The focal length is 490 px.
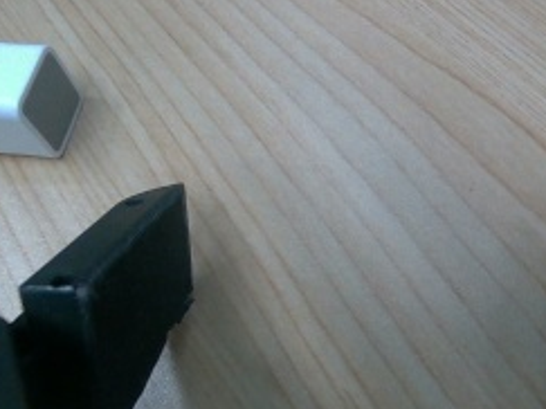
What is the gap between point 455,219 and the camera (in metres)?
0.104

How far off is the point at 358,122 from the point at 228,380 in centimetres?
6.5

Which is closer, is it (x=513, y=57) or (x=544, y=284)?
(x=544, y=284)

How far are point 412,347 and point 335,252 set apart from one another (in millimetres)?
25

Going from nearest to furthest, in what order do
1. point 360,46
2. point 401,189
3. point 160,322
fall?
point 160,322 < point 401,189 < point 360,46

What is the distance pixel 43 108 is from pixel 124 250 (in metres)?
0.062

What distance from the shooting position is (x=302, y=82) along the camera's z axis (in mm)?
125

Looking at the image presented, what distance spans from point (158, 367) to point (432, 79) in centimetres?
9.2

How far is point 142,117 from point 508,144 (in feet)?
0.294

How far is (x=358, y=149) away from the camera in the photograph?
0.376ft

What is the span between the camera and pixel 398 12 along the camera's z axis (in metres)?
0.133

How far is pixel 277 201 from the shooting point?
4.37 inches

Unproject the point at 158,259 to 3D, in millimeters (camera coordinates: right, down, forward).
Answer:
(-17, 8, 78)

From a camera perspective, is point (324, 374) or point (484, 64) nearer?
point (324, 374)

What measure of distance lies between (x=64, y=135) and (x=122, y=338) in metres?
0.071

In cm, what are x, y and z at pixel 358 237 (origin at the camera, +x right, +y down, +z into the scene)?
(1.9, 0.7, 10.5)

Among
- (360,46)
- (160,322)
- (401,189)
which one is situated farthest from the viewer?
(360,46)

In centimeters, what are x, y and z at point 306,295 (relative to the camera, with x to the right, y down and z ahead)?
(0.7, 1.9, 10.0)

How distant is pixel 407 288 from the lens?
98 millimetres

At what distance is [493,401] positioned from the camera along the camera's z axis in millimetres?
87

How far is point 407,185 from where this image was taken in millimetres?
109

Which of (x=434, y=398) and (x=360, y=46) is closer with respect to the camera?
(x=434, y=398)

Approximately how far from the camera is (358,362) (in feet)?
0.306
